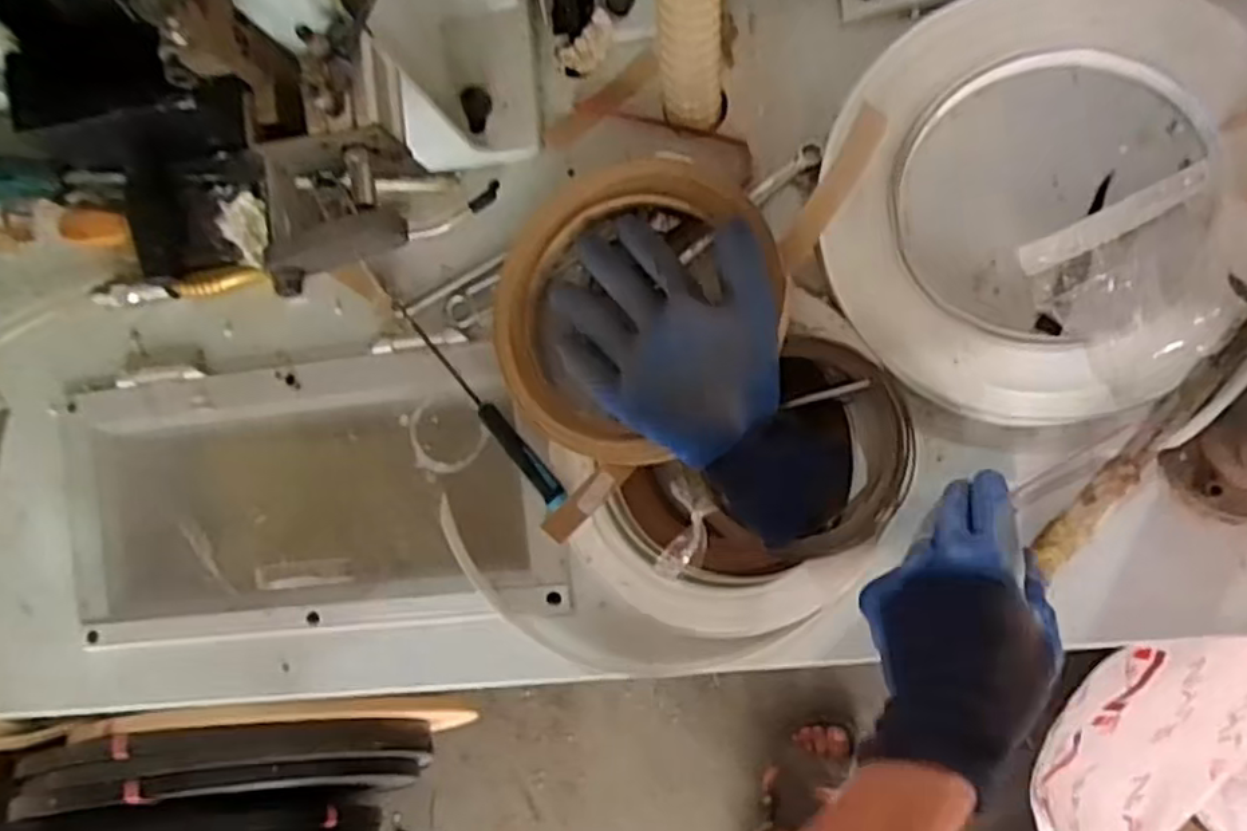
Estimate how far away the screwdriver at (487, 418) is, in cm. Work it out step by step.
Edge pixels: (402, 306), (558, 506)
True span parallel to the image plane ≈ 16.6 cm
Span in pixels = √((558 - 402)² + (506 - 306)²) = 254 px
Focal length ≈ 860 px
Depth = focal length · true span / span in pixels = 860 · 16.6 / 254 = 56.2 cm
